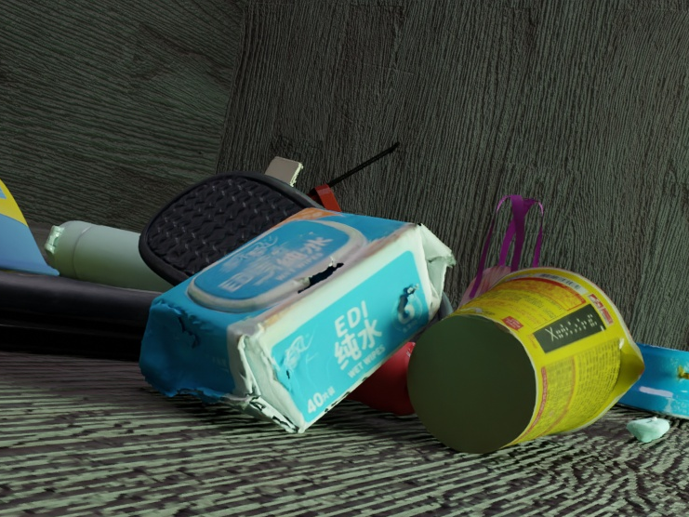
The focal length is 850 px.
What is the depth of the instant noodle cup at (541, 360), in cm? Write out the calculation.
Edges: (425, 428), (614, 306)
True size ≈ 11.9 cm
Apparent size = √((614 − 425)² + (428 − 306)²) = 225 px
Depth = focal length × true size / apparent size = 850 × 11.9 / 225 = 45.0 cm
